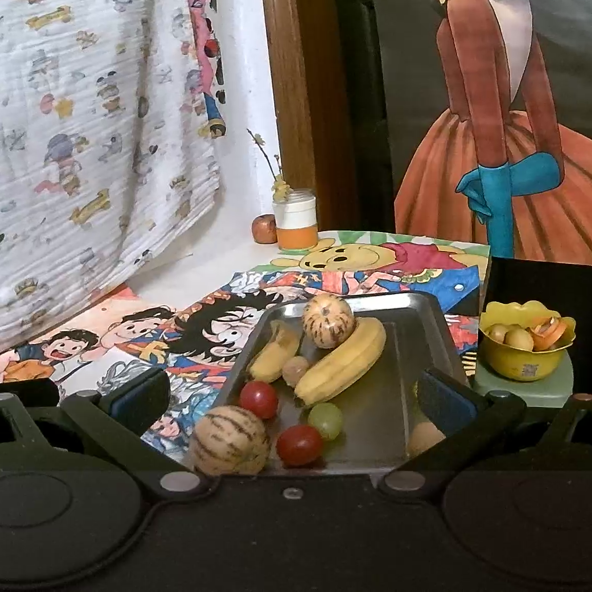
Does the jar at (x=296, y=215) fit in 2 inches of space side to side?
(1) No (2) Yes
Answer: 1
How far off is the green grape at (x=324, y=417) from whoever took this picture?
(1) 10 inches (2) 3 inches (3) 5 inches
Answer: 1
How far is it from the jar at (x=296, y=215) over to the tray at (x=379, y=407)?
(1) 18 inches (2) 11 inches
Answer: 1
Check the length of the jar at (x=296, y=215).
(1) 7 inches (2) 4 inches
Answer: 2
